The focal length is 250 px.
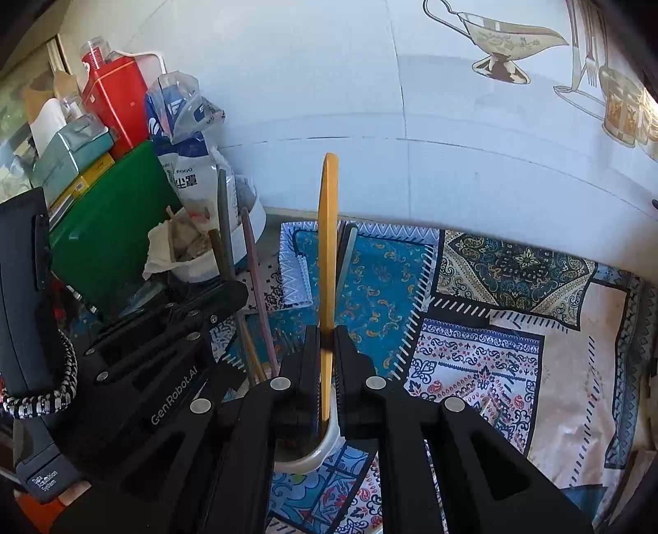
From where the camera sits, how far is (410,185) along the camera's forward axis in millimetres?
275

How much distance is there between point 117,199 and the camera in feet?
1.012

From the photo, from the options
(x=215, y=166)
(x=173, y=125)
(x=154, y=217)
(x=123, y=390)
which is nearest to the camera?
(x=123, y=390)

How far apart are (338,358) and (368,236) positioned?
0.266 meters

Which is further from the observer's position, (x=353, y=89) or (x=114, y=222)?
(x=114, y=222)

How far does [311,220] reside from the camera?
38.5cm

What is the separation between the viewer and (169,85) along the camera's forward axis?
19.0 centimetres

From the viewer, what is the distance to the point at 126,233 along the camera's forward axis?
0.341 meters

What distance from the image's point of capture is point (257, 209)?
34.4 centimetres

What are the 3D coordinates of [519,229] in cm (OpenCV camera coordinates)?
(23.8, -5.0, 23.5)

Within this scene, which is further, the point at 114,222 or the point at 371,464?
the point at 114,222

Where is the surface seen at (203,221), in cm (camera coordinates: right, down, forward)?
(-15.3, -6.5, 30.0)

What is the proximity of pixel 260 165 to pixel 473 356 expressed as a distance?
38.9 cm

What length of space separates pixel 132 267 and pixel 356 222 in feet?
1.280

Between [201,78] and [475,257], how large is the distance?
0.450 m

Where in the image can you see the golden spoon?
[328,247]

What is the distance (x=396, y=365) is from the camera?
10.23 inches

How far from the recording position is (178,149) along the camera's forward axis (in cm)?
22.7
